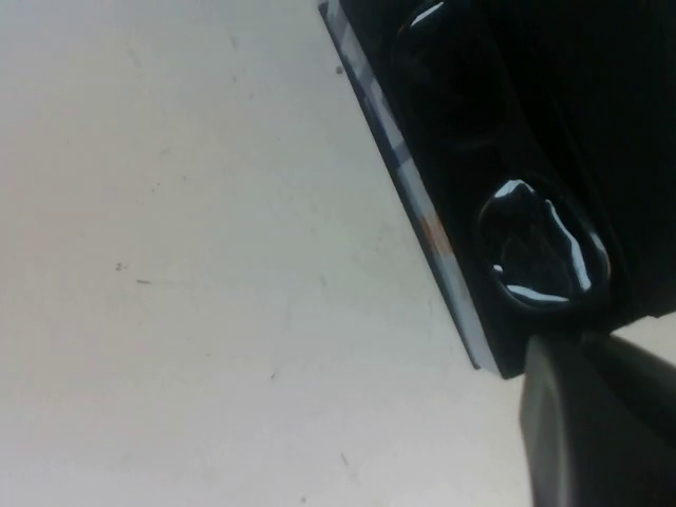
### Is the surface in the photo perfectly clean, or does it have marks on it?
It has several small dark marks and specks on it.

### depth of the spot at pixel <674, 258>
237 mm

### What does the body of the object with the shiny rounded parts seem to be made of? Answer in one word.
Plastic

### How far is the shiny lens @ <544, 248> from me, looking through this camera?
245 mm

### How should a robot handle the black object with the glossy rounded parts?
Grip it gently by its edges and avoid scratching the glossy parts.

